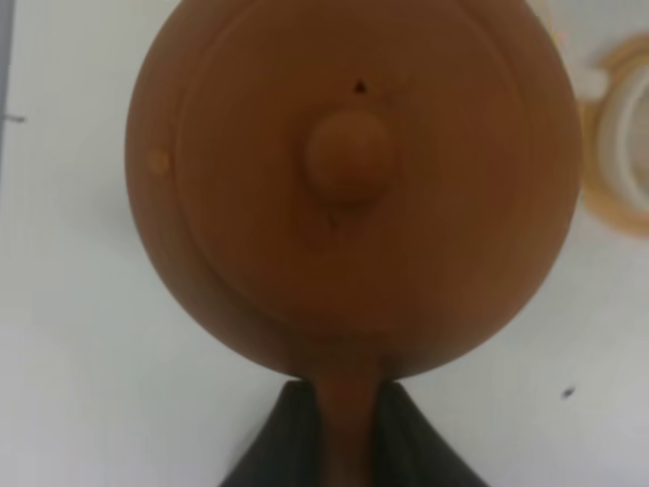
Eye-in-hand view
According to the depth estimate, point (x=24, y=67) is 229 mm from the camera.
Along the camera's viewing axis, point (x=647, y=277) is 213 mm out.
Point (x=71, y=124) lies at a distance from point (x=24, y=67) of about 28 mm.
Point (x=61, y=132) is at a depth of 230 mm.
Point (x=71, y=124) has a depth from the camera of 228 mm.
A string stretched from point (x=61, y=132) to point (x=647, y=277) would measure 215 mm.
